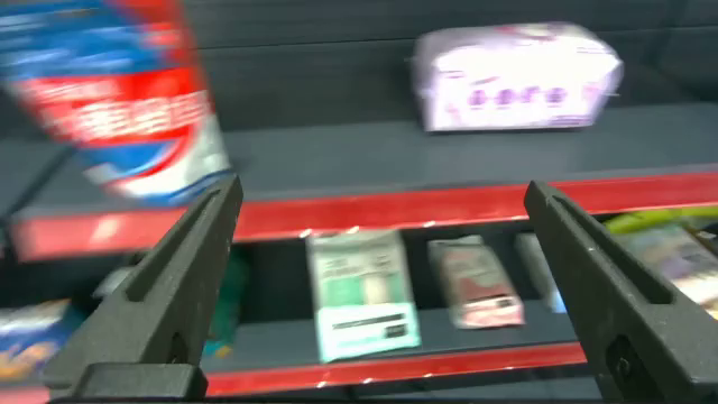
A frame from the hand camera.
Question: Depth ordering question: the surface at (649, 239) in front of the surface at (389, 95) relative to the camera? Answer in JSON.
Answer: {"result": false}

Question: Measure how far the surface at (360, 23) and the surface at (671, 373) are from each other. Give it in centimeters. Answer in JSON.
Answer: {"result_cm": 60.8}

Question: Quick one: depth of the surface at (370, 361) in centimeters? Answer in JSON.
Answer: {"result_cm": 68.2}

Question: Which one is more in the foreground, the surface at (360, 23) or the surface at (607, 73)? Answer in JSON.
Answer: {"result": "surface at (607, 73)"}

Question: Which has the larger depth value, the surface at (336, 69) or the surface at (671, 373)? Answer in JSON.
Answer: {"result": "surface at (336, 69)"}

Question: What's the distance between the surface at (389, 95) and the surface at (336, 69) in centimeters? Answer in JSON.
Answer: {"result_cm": 12.3}

